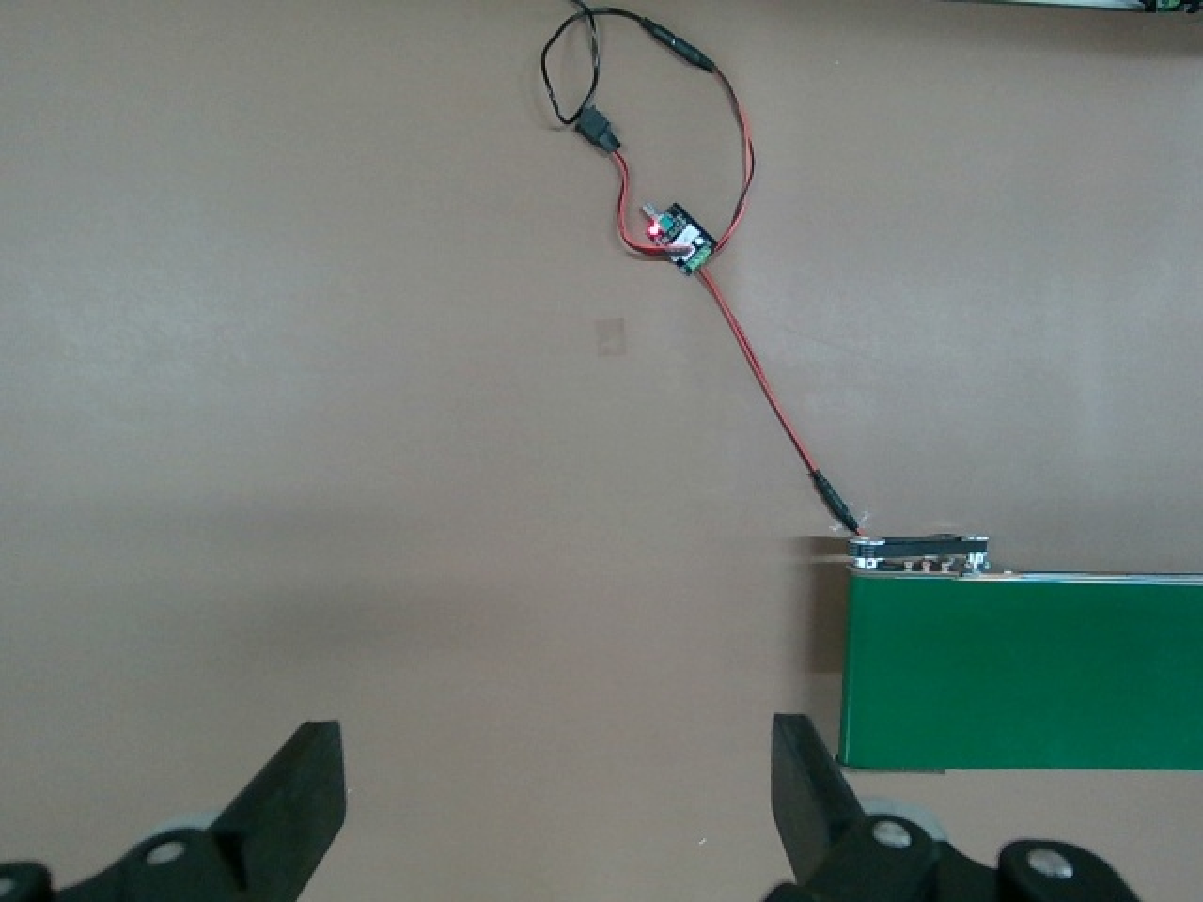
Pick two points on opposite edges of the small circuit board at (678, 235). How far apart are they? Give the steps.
Actual span: about 6.4 cm
Endpoints: (649, 204), (703, 261)
Apparent span = sqrt((703 - 649)^2 + (261 - 204)^2) = 79 px
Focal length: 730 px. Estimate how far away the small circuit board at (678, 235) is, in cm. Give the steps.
Depth = focal length * actual span / apparent span = 730 * 6.4 / 79 = 59.1 cm
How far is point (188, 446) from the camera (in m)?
0.583
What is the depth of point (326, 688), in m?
0.602
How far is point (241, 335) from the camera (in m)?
0.579
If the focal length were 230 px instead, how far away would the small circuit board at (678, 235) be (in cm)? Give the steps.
Depth = focal length * actual span / apparent span = 230 * 6.4 / 79 = 18.6 cm
